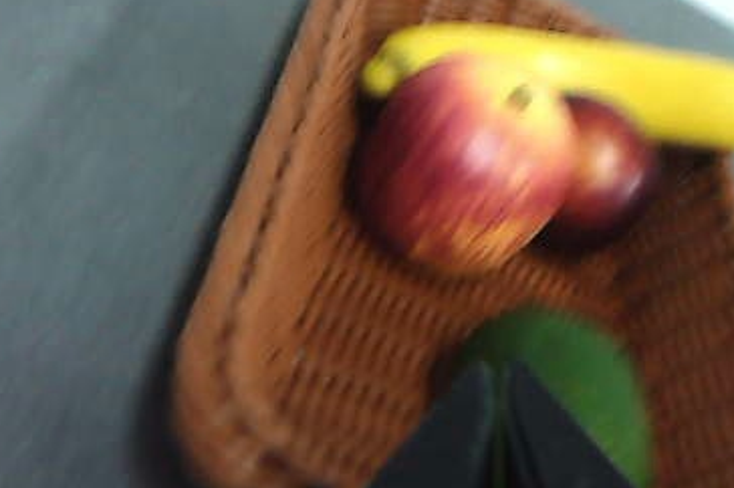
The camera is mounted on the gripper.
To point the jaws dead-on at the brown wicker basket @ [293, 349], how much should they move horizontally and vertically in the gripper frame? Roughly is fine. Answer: left 6 centimeters and down 7 centimeters
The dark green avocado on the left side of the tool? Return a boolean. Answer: false
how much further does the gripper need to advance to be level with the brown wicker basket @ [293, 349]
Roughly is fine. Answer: 13 centimeters
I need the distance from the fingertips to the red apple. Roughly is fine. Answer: 17 centimeters
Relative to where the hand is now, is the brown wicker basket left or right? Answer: left
